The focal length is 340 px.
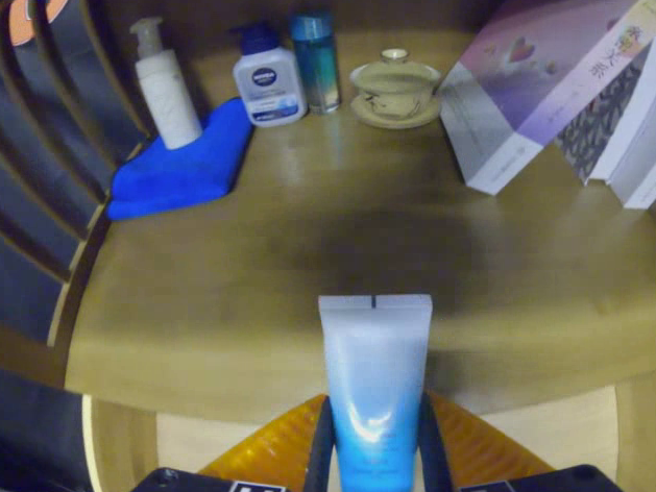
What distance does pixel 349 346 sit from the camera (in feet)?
0.374

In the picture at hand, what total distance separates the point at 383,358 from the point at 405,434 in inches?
1.55

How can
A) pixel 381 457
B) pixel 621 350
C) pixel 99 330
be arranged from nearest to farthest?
pixel 381 457, pixel 621 350, pixel 99 330

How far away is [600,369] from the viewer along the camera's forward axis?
0.173 meters

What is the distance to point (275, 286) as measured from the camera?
259 millimetres

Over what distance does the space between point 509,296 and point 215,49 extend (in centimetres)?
41.2

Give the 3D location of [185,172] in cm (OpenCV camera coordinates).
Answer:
(-15.0, -8.7, 31.8)

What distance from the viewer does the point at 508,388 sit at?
0.604 ft

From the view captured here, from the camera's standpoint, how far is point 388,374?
112mm

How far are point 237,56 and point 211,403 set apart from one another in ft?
1.287

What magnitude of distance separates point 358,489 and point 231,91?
0.442 meters

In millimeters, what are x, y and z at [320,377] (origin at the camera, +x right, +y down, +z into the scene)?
(-8, 103, 214)

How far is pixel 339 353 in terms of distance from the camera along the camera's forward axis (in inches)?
4.51

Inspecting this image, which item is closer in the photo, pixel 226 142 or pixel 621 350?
pixel 621 350

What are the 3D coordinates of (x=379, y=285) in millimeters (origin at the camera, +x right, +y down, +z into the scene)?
(37, 33, 242)

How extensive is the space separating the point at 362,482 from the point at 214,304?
0.193 meters

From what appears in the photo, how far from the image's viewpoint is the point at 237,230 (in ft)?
0.964

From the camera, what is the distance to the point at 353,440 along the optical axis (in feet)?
0.359

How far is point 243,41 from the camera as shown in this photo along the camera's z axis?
270 millimetres

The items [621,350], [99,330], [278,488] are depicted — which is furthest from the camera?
[99,330]

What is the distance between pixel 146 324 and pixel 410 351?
24.1 cm

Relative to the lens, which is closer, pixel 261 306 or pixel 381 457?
pixel 381 457

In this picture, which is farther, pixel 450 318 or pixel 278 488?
pixel 450 318
